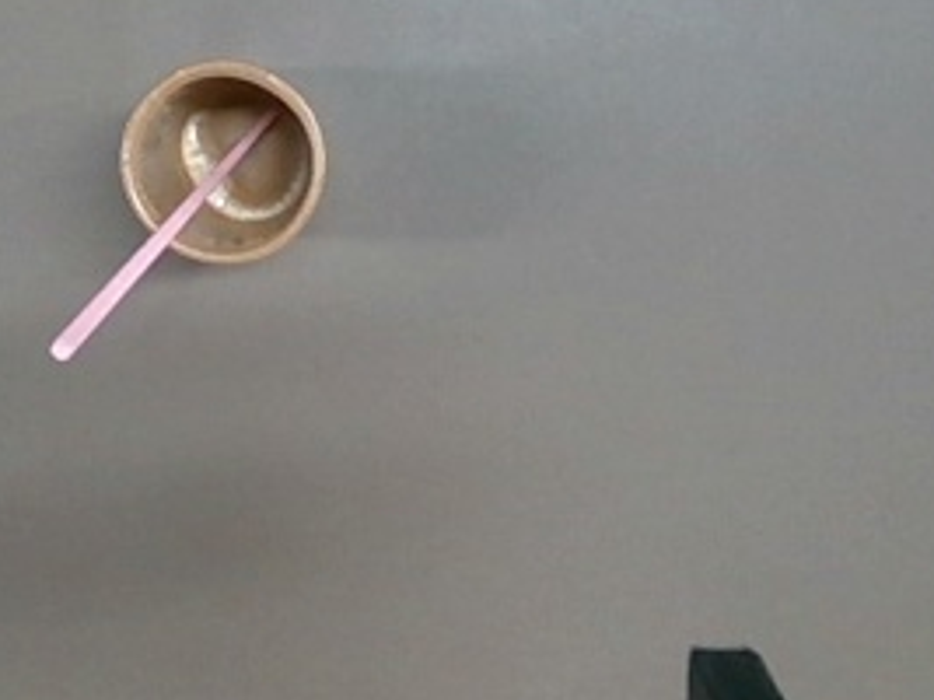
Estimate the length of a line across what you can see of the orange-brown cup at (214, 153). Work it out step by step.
True size ≈ 9.0 cm
Edges: (153, 91), (296, 235)
Size in pixels = sqrt((296 - 153)^2 + (235 - 91)^2) = 203 px
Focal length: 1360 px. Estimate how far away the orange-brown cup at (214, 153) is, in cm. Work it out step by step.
Depth = focal length * true size / size in pixels = 1360 * 9.0 / 203 = 60.3 cm
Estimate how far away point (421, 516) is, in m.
0.671
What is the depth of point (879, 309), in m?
0.661
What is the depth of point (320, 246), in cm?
66.3
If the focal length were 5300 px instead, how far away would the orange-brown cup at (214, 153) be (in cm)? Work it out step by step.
Depth = focal length * true size / size in pixels = 5300 * 9.0 / 203 = 235.0 cm
